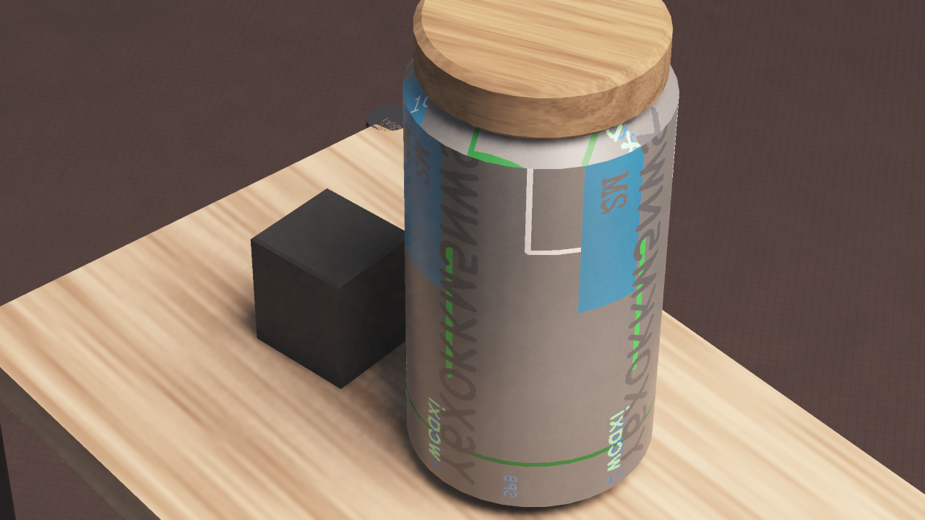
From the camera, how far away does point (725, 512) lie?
2.001ft

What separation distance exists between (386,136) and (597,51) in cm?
21.1

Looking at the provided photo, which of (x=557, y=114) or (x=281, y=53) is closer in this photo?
(x=557, y=114)

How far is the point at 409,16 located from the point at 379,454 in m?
2.310

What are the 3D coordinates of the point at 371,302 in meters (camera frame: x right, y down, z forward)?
(-0.025, 0.012, 0.638)

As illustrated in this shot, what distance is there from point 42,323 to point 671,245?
192.2 centimetres

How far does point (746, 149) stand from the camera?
2.694 meters

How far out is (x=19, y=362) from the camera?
654 millimetres

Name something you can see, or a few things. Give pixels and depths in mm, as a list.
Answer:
- jar (536, 240): 547 mm

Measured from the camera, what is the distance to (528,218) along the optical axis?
543mm

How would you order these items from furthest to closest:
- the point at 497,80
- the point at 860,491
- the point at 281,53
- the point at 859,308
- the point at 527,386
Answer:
the point at 281,53 → the point at 859,308 → the point at 860,491 → the point at 527,386 → the point at 497,80

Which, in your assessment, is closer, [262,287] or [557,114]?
[557,114]

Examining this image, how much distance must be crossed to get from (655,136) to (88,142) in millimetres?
2209

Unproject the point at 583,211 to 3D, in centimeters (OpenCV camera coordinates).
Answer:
(2.8, -1.1, 54.3)

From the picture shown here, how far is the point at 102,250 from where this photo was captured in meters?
2.544

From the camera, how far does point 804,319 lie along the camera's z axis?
8.072 ft

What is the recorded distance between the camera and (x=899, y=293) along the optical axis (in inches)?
98.21

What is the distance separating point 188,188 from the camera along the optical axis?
263.1cm
